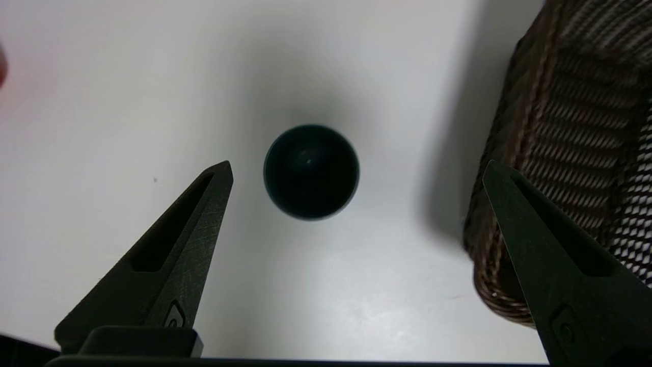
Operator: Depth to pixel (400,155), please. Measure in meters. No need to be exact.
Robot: Its depth is about 0.36 meters.
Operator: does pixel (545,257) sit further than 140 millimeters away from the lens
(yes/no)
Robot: no
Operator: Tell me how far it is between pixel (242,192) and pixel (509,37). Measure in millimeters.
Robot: Around 339 millimeters.
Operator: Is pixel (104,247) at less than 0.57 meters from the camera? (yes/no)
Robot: yes
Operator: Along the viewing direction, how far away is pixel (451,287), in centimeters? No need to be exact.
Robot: 35 centimeters from the camera.
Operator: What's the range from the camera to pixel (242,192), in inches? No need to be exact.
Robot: Around 14 inches.
